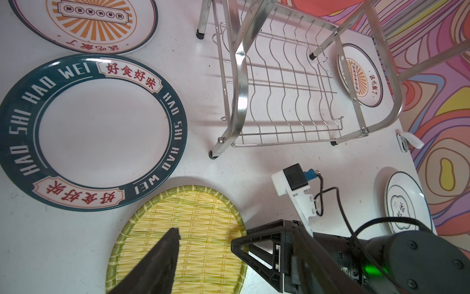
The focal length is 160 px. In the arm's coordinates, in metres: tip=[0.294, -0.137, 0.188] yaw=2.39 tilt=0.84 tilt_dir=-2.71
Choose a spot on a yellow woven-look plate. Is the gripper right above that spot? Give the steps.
Yellow woven-look plate: at (193, 229)
Going straight down, the gripper lands at: (190, 215)
Gap right in the picture: about 0.006 m
Gap up in the picture: about -0.019 m
Picture right, in the arm's axes = (cos(yaw), sin(yaw)) = (cos(2.39), sin(2.39)) = (-0.731, 0.683)
Picture up, in the arm's axes = (-sin(yaw), cos(yaw)) = (-0.683, -0.731)
Move = gap right * picture right + gap up * picture up = 0.006 * (-0.731, 0.683) + (-0.019) * (-0.683, -0.731) = (0.009, 0.018) m
Target = tip + move = (0.294, -0.137) + (0.009, 0.018) = (0.303, -0.119) m
Length of the move = sqrt(0.009^2 + 0.018^2) = 0.02012 m
Lined up (within 0.02 m)? 0.02012 >= 0.02, so no
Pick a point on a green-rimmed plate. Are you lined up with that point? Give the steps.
Green-rimmed plate: at (101, 132)
Going straight down, the gripper lands at: (190, 215)
Gap right in the picture: about -0.127 m
Gap up in the picture: about 0.104 m
Picture right, in the arm's axes = (cos(yaw), sin(yaw)) = (cos(2.39), sin(2.39)) = (-0.731, 0.683)
Picture up, in the arm's axes = (-sin(yaw), cos(yaw)) = (-0.683, -0.731)
Move = gap right * picture right + gap up * picture up = -0.127 * (-0.731, 0.683) + 0.104 * (-0.683, -0.731) = (0.022, -0.163) m
Target = tip + move = (0.294, -0.137) + (0.022, -0.163) = (0.316, -0.300) m
Length of the move = sqrt(0.022^2 + (-0.163)^2) = 0.164 m
Lined up (within 0.02 m)? 0.164 >= 0.02, so no
